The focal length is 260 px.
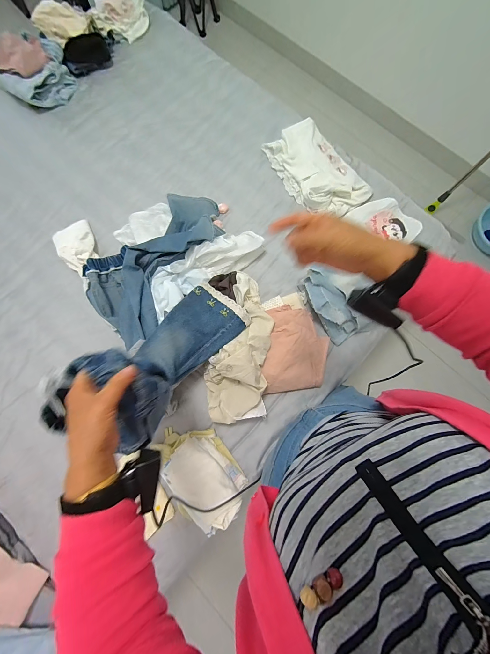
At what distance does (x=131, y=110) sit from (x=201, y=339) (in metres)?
0.977

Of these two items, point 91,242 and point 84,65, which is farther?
point 84,65

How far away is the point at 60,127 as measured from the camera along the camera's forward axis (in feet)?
3.205

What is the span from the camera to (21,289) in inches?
33.36

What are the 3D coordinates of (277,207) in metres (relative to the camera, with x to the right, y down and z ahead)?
(0.115, -0.423, 0.919)

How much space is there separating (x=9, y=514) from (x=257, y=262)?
3.350 ft

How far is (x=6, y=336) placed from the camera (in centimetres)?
79.9

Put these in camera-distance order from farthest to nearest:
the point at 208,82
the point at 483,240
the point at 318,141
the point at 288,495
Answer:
the point at 483,240 → the point at 208,82 → the point at 318,141 → the point at 288,495

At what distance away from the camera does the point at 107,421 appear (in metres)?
0.300

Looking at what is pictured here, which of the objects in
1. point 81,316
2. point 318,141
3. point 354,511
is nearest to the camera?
point 354,511

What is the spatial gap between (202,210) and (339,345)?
0.626 meters

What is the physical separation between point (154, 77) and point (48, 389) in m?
1.265

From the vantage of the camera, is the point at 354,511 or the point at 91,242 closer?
the point at 354,511

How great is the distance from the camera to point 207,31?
1.863m

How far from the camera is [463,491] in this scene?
17.8 centimetres

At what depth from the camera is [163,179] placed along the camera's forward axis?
954 millimetres

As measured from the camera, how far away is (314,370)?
739mm

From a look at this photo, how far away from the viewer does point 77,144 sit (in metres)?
0.956

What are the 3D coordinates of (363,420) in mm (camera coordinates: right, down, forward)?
(172, 137, 372)

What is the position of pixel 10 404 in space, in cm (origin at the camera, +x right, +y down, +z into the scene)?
(-71.3, 23.6, 76.6)

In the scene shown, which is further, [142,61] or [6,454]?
[142,61]

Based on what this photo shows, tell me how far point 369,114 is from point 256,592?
2217mm

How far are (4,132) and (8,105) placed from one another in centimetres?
13.4
